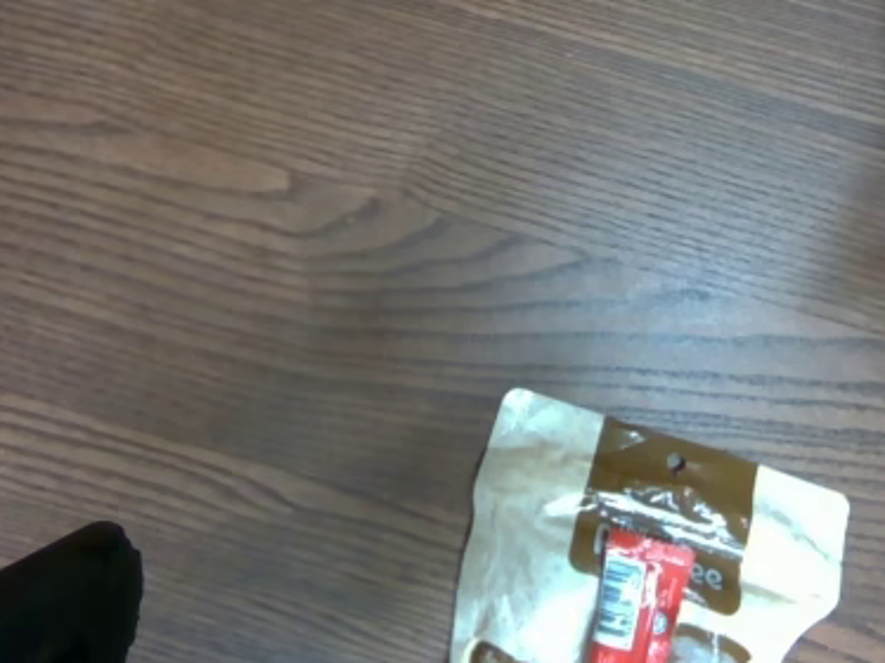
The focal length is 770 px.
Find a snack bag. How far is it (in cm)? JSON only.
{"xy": [599, 493], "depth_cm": 31.3}
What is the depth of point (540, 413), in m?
0.33
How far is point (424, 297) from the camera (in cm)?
33.1
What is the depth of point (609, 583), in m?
0.29
